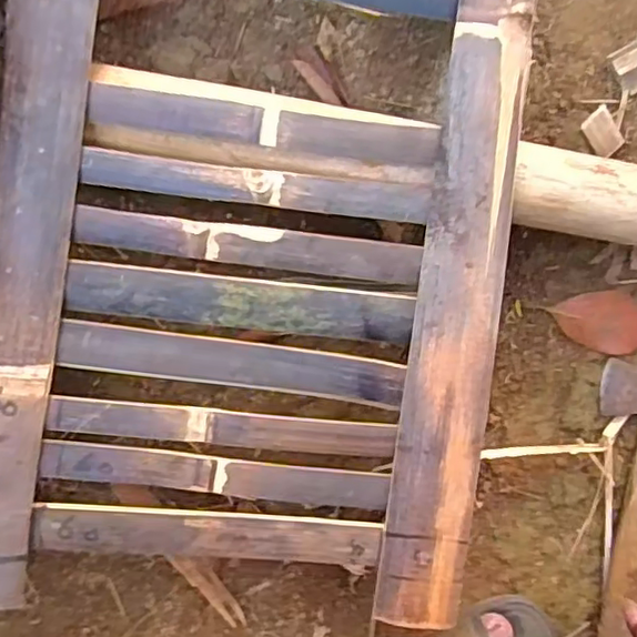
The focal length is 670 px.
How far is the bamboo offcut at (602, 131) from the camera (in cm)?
53.1
